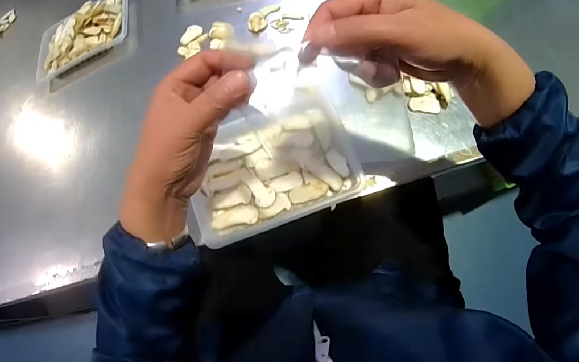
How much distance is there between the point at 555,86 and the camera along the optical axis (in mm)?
211

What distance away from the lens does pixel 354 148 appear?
1.413 feet

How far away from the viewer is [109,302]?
0.901ft

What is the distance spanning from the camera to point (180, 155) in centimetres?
25.4

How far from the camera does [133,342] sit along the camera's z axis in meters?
0.28

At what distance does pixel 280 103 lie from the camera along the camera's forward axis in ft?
1.54

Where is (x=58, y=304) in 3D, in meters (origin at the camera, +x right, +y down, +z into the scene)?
(-0.783, 0.395, 0.928)

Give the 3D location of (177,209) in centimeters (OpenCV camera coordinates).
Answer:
(-9.6, 2.3, 28.6)

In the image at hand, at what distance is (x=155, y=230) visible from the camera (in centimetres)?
27.5

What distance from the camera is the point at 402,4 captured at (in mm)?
209

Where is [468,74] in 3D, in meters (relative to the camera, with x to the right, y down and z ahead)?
(0.134, -0.083, 0.232)

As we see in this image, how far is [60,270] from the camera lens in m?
0.45
